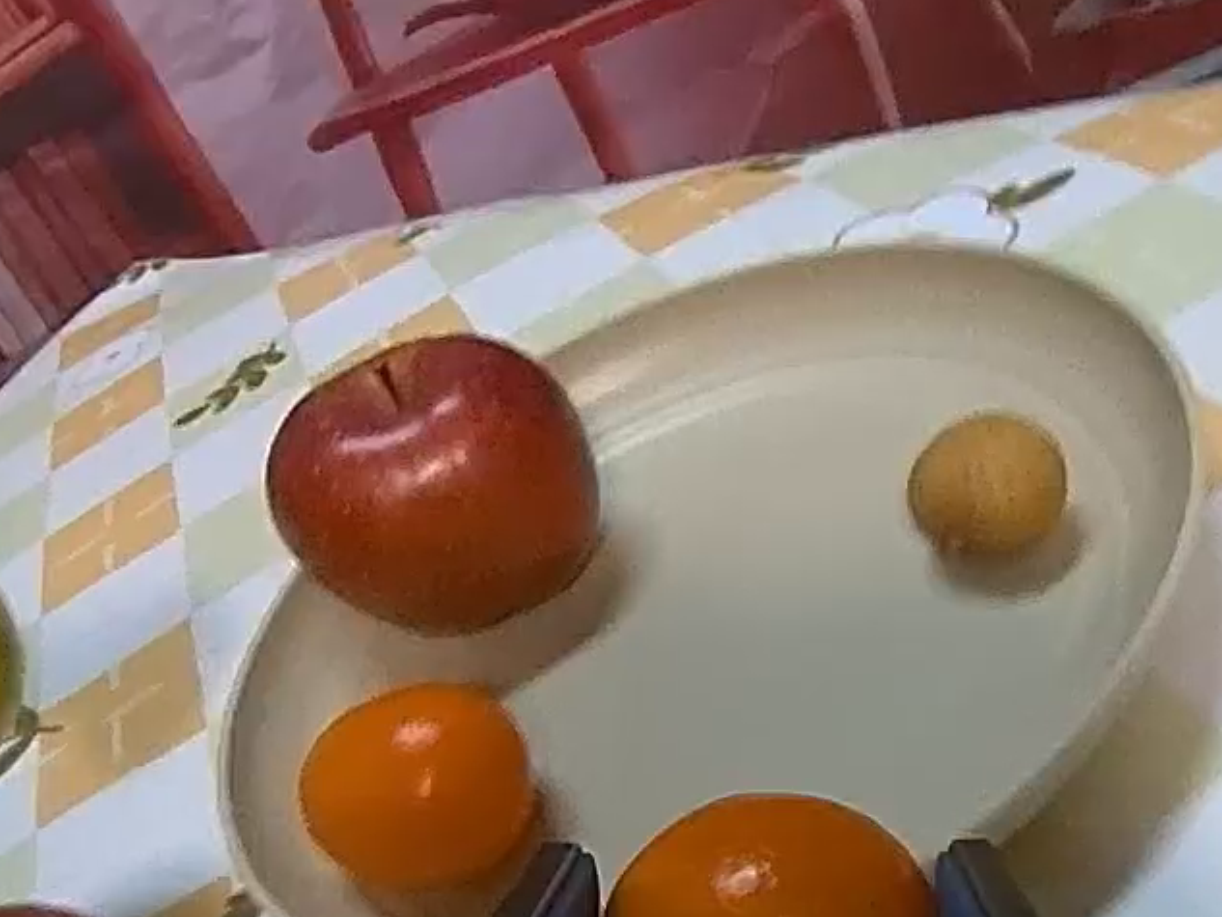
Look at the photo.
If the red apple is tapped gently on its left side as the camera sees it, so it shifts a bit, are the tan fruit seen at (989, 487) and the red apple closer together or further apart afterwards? closer together
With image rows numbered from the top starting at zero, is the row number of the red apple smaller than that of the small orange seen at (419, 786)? yes
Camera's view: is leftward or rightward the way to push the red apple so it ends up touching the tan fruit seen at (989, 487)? rightward
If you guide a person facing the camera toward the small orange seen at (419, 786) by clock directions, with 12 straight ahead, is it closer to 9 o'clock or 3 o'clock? 3 o'clock
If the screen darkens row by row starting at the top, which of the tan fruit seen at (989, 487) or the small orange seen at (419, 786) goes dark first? the tan fruit
